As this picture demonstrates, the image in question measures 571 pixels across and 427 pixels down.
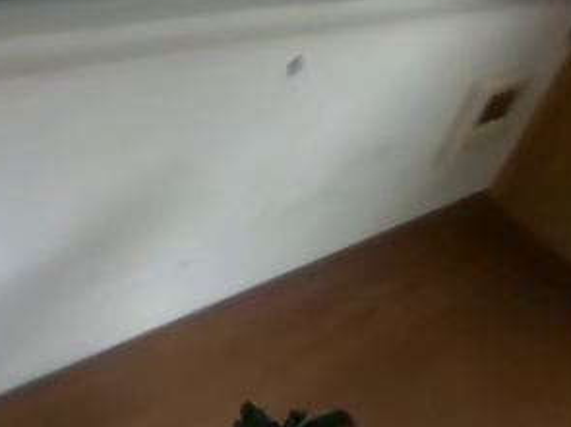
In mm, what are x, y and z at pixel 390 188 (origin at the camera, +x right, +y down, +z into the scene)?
(144, -34, 867)

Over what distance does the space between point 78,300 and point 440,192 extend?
0.598 metres

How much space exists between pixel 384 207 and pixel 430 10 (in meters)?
0.319

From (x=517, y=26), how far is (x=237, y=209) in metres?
0.424

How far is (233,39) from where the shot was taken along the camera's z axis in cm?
50.7

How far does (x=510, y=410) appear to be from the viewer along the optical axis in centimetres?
76.3

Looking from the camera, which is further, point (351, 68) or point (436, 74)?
point (436, 74)

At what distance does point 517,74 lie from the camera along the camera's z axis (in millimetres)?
874

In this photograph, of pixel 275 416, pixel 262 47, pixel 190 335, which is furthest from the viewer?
pixel 190 335

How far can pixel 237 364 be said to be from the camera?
0.718 metres

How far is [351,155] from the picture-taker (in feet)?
2.433

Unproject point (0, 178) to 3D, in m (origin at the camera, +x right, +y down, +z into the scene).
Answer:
(-0.205, -0.025, 0.453)

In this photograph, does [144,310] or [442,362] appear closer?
[144,310]

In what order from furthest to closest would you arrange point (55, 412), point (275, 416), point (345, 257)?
point (345, 257) → point (275, 416) → point (55, 412)

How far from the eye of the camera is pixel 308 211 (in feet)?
2.519

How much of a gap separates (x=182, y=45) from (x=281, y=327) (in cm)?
40.5

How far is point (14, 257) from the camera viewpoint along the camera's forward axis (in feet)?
1.682

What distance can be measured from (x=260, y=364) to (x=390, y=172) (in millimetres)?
304

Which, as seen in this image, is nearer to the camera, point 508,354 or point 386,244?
point 508,354

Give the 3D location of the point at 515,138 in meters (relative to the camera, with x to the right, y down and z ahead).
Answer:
(0.377, -0.123, 1.026)

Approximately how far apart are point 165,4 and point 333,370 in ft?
1.515

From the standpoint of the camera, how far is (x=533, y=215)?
3.472 feet

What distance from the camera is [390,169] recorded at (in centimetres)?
82.6
